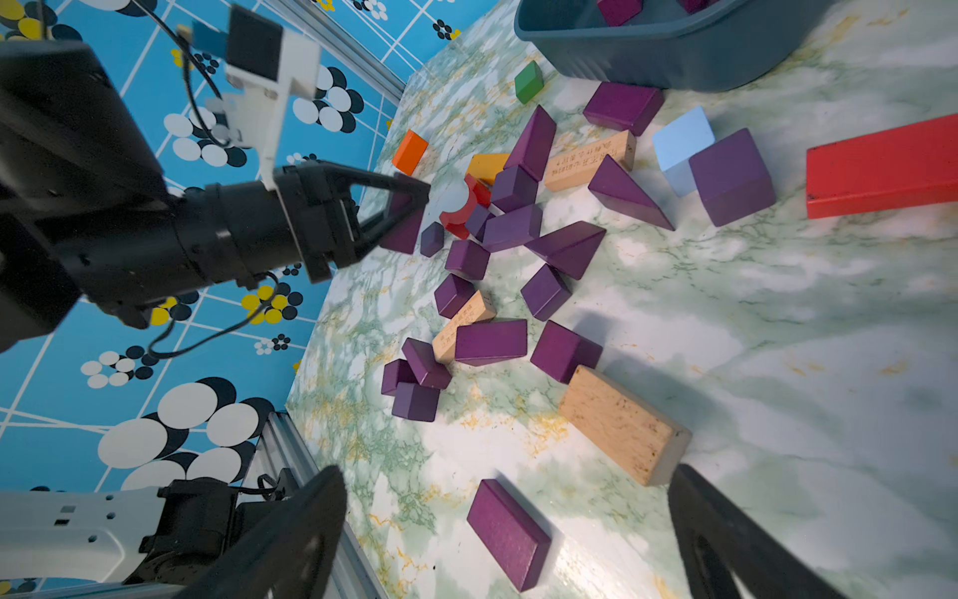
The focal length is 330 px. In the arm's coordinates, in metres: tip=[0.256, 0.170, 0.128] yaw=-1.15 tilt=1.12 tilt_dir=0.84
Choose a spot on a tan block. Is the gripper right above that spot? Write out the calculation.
Tan block: pixel (640, 438)
Going straight down, the gripper lands at: (650, 487)
Gap right in the image ~ 0.009 m, after correcting for the viewing angle (in raw pixels, the point is left of the landing spot)
Gap up in the image ~ 0.019 m
Image right, in the arm's axes = (cos(yaw), sin(yaw)) = (cos(-1.15), sin(-1.15)) = (0.408, -0.913)
Image up, in the arm's axes = (-sin(yaw), cos(yaw)) = (0.913, 0.408)
Move = gap right * image right + gap up * image up = 0.009 * (0.408, -0.913) + 0.019 * (0.913, 0.408) = (0.021, 0.000) m
Goal = tip + move = (0.256, 0.170) + (0.021, 0.000) = (0.277, 0.170) m
Length of the move = sqrt(0.021**2 + 0.000**2) = 0.021 m
Lined up (within 0.02 m)? 0.021 >= 0.02, so no
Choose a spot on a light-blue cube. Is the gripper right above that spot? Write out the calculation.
Light-blue cube: pixel (686, 136)
Going straight down, the gripper lands at: (650, 487)
Gap right in the image ~ 0.067 m
Gap up in the image ~ 0.166 m
Image right, in the arm's axes = (cos(yaw), sin(yaw)) = (cos(-1.15), sin(-1.15)) = (0.408, -0.913)
Image up, in the arm's axes = (-sin(yaw), cos(yaw)) = (0.913, 0.408)
Move = gap right * image right + gap up * image up = 0.067 * (0.408, -0.913) + 0.166 * (0.913, 0.408) = (0.179, 0.007) m
Goal = tip + move = (0.256, 0.170) + (0.179, 0.007) = (0.435, 0.177) m
Length of the move = sqrt(0.179**2 + 0.007**2) = 0.179 m
Lined up (within 0.02 m)? 0.179 >= 0.02, so no
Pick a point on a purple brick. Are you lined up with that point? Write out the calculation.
Purple brick: pixel (517, 541)
Going straight down, the gripper lands at: (650, 487)
Gap right in the image ~ -0.080 m
Gap up in the image ~ -0.028 m
Image right, in the arm's axes = (cos(yaw), sin(yaw)) = (cos(-1.15), sin(-1.15)) = (0.408, -0.913)
Image up, in the arm's axes = (-sin(yaw), cos(yaw)) = (0.913, 0.408)
Move = gap right * image right + gap up * image up = -0.080 * (0.408, -0.913) + (-0.028) * (0.913, 0.408) = (-0.058, 0.062) m
Goal = tip + move = (0.256, 0.170) + (-0.058, 0.062) = (0.198, 0.232) m
Length of the move = sqrt((-0.058)**2 + 0.062**2) = 0.085 m
Lined up (within 0.02 m)? 0.085 >= 0.02, so no
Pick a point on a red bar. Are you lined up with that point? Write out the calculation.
Red bar: pixel (893, 169)
Going straight down, the gripper lands at: (650, 487)
Gap right in the image ~ 0.130 m
Gap up in the image ~ 0.110 m
Image right, in the arm's axes = (cos(yaw), sin(yaw)) = (cos(-1.15), sin(-1.15)) = (0.408, -0.913)
Image up, in the arm's axes = (-sin(yaw), cos(yaw)) = (0.913, 0.408)
Move = gap right * image right + gap up * image up = 0.130 * (0.408, -0.913) + 0.110 * (0.913, 0.408) = (0.153, -0.074) m
Goal = tip + move = (0.256, 0.170) + (0.153, -0.074) = (0.409, 0.096) m
Length of the move = sqrt(0.153**2 + (-0.074)**2) = 0.170 m
Lined up (within 0.02 m)? 0.170 >= 0.02, so no
